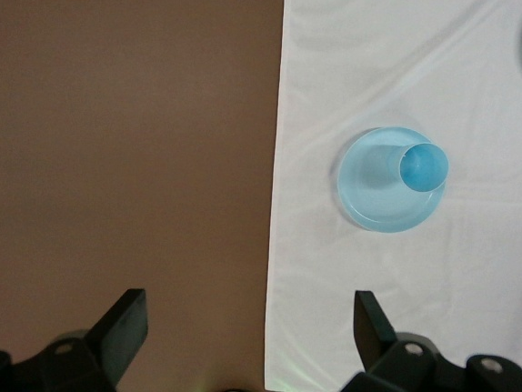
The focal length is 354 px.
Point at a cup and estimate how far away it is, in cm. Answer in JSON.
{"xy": [423, 166], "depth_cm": 56.3}
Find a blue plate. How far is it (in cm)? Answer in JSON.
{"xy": [368, 199], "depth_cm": 62.1}
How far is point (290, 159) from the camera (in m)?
0.617
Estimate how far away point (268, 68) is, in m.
0.595
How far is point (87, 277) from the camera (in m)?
0.659
